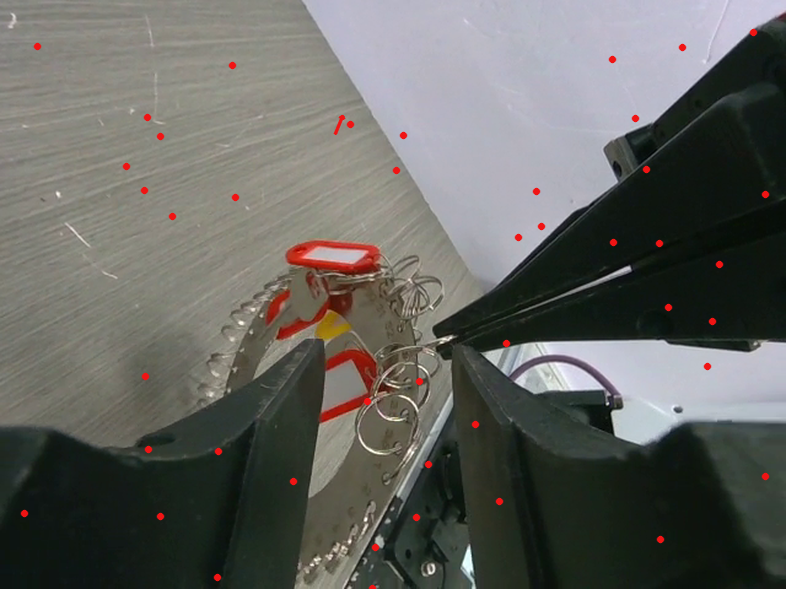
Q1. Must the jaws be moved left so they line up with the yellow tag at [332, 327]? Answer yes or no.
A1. yes

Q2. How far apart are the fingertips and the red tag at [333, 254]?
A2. approximately 0.066 metres

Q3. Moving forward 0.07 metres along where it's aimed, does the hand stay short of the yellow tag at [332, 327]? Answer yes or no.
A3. no

